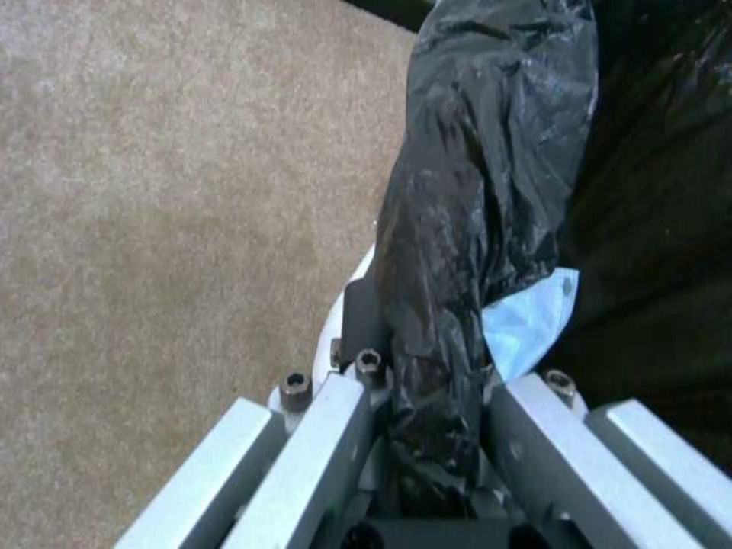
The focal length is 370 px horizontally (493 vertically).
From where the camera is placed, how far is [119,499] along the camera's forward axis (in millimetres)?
335

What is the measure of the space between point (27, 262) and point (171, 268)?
121mm

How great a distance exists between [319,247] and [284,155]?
4.04 inches

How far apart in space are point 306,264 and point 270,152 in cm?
12.0

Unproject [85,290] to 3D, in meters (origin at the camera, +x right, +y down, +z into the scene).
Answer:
(-0.273, 0.011, 0.359)

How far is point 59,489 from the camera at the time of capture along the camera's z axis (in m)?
0.32

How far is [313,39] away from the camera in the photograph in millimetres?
554

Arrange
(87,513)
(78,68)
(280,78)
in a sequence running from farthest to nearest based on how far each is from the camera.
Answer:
1. (280,78)
2. (78,68)
3. (87,513)

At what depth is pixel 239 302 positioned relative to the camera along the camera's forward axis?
0.42 meters

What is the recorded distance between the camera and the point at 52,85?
0.39 m

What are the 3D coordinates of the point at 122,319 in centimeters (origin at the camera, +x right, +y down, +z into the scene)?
(-24.2, 3.3, 36.7)

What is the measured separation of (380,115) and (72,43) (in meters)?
0.39

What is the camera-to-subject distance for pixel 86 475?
328mm

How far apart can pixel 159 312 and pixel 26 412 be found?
0.394 ft

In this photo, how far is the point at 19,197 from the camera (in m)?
0.35

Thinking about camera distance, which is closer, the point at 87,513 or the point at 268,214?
the point at 87,513

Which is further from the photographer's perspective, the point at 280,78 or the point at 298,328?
the point at 280,78

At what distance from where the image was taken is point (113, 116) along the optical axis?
0.41 meters

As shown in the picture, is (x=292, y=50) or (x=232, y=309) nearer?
(x=232, y=309)

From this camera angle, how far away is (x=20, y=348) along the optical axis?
0.33 meters

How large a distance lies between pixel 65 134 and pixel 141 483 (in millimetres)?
278

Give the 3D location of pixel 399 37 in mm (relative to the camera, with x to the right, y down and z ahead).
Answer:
(58, -307, 638)

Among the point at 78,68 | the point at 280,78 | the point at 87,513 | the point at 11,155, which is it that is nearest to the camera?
the point at 87,513
